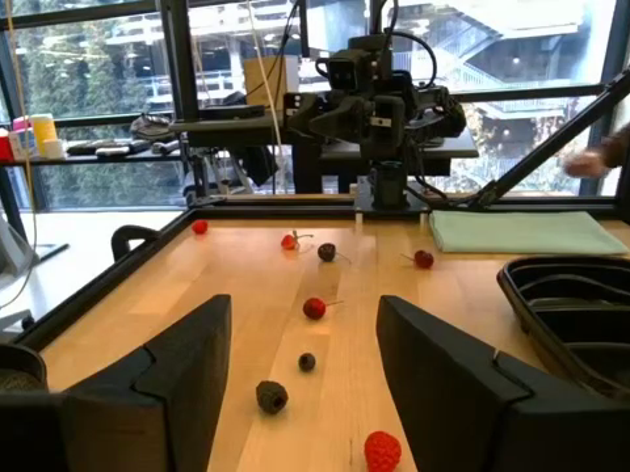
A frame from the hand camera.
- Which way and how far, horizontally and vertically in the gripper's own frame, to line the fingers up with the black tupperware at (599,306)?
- right 29.2 cm and down 13.3 cm
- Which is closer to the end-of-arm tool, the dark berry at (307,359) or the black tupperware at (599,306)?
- the dark berry
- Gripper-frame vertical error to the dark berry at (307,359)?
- down 18.5 cm
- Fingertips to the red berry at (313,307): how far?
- about 37.9 cm
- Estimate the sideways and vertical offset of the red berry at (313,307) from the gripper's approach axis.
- right 3.8 cm and down 18.0 cm
